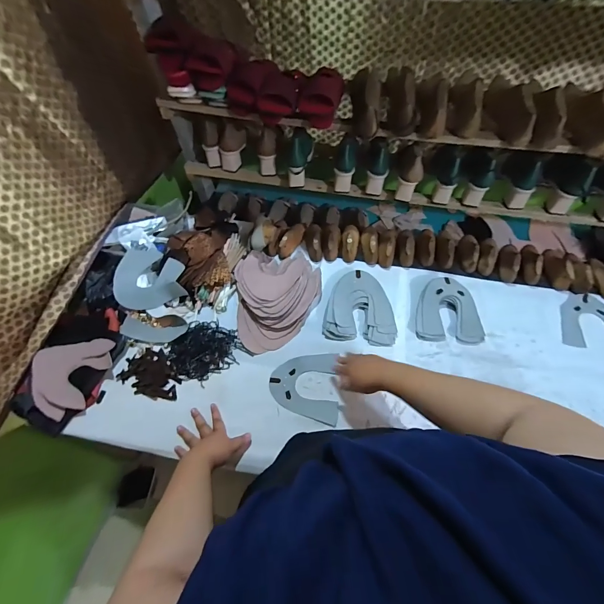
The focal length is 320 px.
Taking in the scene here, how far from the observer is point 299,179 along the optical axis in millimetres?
923

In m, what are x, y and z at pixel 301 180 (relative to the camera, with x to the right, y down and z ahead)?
(-0.002, -0.349, 0.927)

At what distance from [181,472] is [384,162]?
0.862 metres

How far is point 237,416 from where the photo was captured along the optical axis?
0.711 m

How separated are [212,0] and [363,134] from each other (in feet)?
2.070

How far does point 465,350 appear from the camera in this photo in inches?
31.02

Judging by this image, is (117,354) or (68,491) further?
(68,491)

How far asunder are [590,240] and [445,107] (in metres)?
0.821

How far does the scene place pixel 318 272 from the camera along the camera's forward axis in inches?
36.05

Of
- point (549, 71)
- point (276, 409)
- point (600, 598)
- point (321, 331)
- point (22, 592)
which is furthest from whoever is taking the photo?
point (22, 592)

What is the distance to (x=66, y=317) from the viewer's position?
821mm

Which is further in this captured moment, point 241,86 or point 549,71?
point 549,71

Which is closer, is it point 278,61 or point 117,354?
point 117,354

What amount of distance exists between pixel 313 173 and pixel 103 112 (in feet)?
2.500

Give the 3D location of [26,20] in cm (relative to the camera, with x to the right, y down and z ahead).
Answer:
(-54.7, -55.8, 63.8)

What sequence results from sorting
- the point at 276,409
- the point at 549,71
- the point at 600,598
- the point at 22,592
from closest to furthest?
the point at 600,598 → the point at 276,409 → the point at 549,71 → the point at 22,592

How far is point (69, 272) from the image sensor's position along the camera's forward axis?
2.776ft

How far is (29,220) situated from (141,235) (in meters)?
0.258

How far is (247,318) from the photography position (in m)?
0.844

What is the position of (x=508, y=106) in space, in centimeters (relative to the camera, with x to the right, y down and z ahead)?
(45.2, -42.9, 70.4)

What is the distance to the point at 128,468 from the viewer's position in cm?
129.1

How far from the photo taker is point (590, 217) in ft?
2.847

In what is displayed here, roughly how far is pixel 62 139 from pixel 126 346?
514mm
